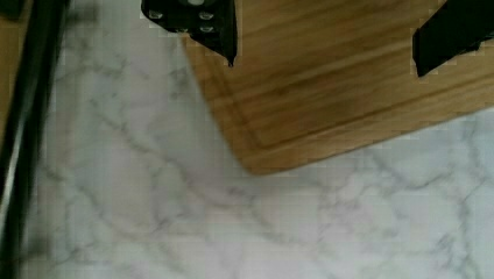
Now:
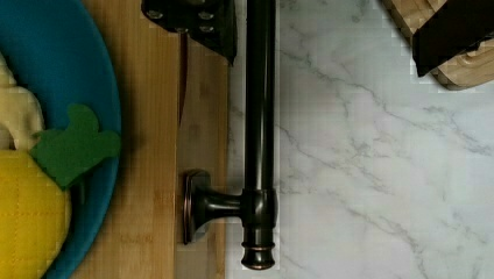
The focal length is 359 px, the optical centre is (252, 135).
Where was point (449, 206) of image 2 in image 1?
out of view
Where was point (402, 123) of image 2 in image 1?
[205, 201]
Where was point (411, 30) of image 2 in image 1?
[215, 111]
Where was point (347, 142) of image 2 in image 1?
[151, 215]
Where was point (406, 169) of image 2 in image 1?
[202, 249]
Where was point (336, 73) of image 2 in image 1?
[150, 144]
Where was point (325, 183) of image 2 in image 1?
[122, 257]
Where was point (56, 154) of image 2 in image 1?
out of view
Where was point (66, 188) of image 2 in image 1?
out of view
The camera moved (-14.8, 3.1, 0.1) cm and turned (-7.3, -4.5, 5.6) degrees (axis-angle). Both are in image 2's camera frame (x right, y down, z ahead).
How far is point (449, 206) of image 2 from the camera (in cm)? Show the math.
Match in image 1: out of view, so can't triangulate
Depth: about 31.6 cm
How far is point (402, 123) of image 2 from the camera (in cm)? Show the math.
Match in image 1: (205, 201)
Lens distortion: small
Without the rotation = (205, 201) rotated by (7.3, 4.5, -5.6) degrees = (238, 157)
Shift in x = 238 - 402 = -164 px
Pixels from centre = 238 - 252 = -14 px
Depth = (focal length * move right - pixels from centre * move ahead) / shift = (359 * (-14.8) - (-14) * 0.1) / (-164) = (-5313.2 - (-1.4)) / (-164) = -5311.8 / (-164) = 32.4 cm
